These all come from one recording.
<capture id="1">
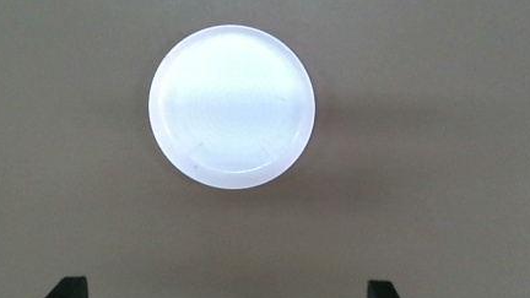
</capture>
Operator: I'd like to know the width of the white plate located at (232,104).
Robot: The width of the white plate located at (232,104) is 185 millimeters.
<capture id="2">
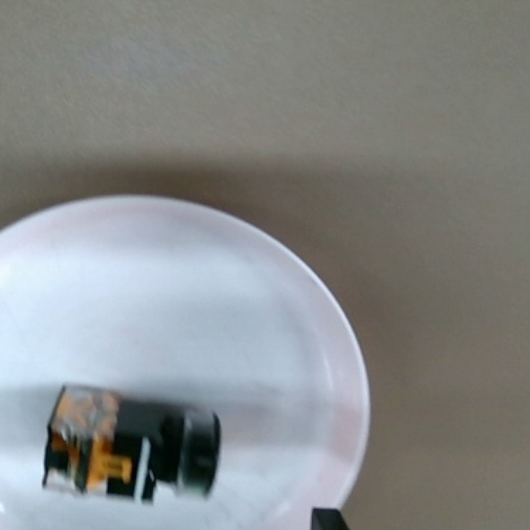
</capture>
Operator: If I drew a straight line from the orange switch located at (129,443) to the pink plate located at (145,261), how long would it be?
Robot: The direct distance between the orange switch located at (129,443) and the pink plate located at (145,261) works out to 70 millimeters.
